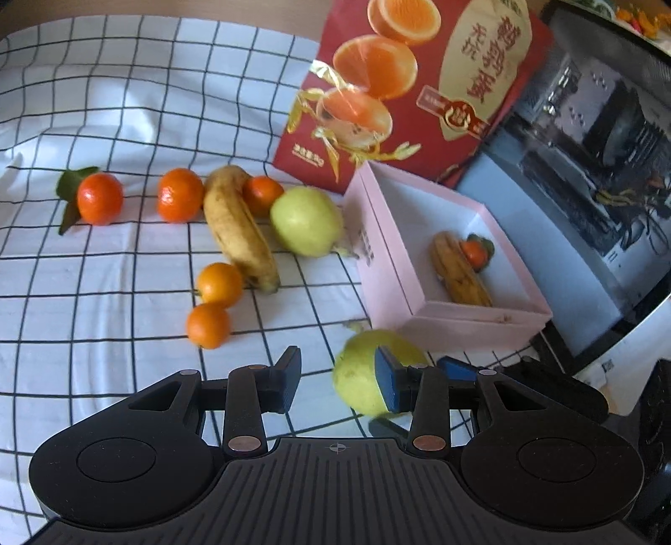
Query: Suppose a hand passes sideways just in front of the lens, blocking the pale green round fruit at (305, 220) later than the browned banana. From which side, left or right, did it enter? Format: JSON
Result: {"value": "right"}
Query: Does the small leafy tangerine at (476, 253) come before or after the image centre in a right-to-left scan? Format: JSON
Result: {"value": "before"}
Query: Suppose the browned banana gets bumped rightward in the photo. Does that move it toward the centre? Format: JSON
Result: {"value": "no"}
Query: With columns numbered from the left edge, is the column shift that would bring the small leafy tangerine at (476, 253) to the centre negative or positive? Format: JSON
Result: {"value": "negative"}
